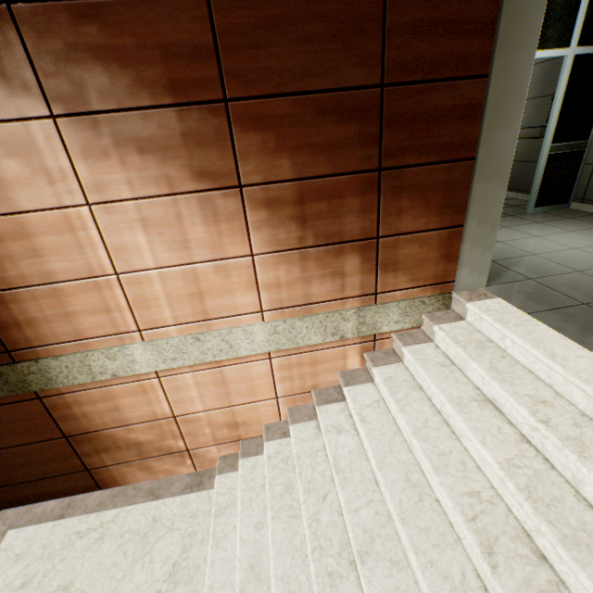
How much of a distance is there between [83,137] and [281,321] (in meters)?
1.81

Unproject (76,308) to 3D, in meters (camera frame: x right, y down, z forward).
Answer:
(-1.67, 0.09, 2.26)

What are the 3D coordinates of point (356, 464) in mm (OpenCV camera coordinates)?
(454, 1278, 2254)

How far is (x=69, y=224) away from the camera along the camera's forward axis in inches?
78.6

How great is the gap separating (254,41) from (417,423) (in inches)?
105

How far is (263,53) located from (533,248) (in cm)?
346

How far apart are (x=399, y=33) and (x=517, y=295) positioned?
7.07 ft

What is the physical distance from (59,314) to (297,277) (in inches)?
72.7

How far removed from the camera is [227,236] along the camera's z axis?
219 cm

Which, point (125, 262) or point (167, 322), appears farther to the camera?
point (167, 322)

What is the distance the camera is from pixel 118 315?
2332 mm

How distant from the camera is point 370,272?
249cm

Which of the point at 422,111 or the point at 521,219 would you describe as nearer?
the point at 422,111

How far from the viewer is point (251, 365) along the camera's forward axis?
274cm

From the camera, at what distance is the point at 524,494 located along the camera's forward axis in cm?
150

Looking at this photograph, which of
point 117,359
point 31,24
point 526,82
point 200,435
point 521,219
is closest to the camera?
point 31,24

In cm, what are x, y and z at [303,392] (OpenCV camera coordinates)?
(7, 96, 298)

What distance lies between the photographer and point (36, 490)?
3.04 meters

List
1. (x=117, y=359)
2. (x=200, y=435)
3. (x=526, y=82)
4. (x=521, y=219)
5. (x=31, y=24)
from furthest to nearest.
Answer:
(x=521, y=219) → (x=200, y=435) → (x=117, y=359) → (x=526, y=82) → (x=31, y=24)

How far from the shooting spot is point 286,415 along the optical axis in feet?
10.1

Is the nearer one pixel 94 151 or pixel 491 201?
pixel 94 151

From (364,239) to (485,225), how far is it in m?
1.02

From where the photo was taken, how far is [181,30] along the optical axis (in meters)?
1.65
